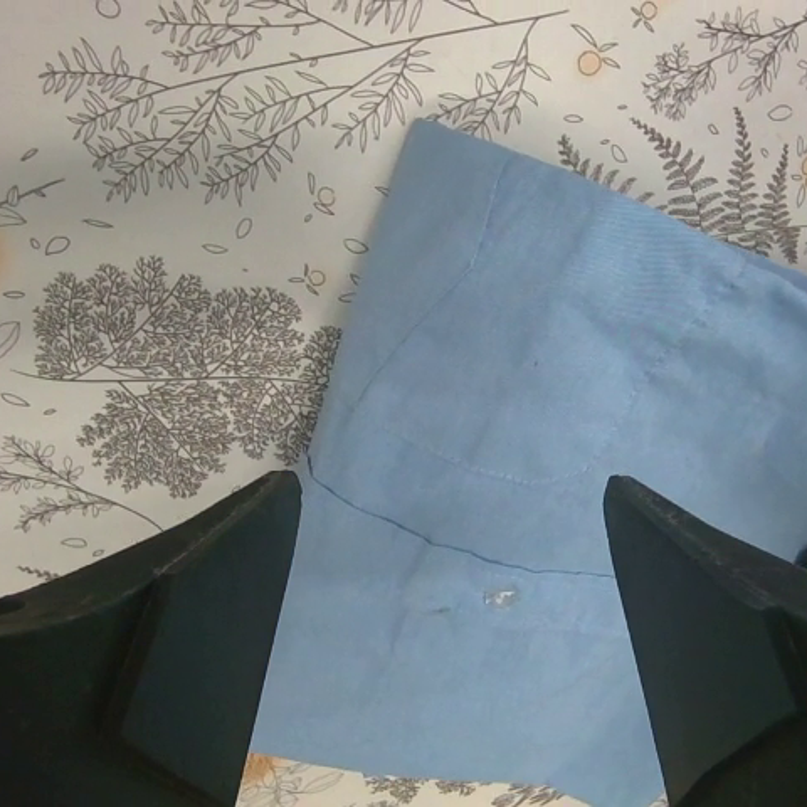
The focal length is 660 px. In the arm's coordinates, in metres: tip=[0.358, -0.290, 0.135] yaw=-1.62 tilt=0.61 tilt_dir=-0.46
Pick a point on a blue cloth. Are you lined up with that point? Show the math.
Blue cloth: pixel (548, 340)
Going straight down, the gripper lands at: (391, 395)
Error right in the image: about 0.049 m
Error up in the image: about 0.018 m
Image right, in the arm's axes = (cos(yaw), sin(yaw)) = (cos(-1.62), sin(-1.62)) = (-0.049, -0.999)
Image up, in the arm's axes = (-sin(yaw), cos(yaw)) = (0.999, -0.049)
Move = error right * image right + error up * image up = 0.049 * (-0.049, -0.999) + 0.018 * (0.999, -0.049) = (0.016, -0.050) m
Target = tip + move = (0.358, -0.290) + (0.016, -0.050) = (0.374, -0.340) m
Distance to move = sqrt(0.016^2 + (-0.050)^2) = 0.052 m
Lined up (within 0.02 m)? 0.052 >= 0.02, so no
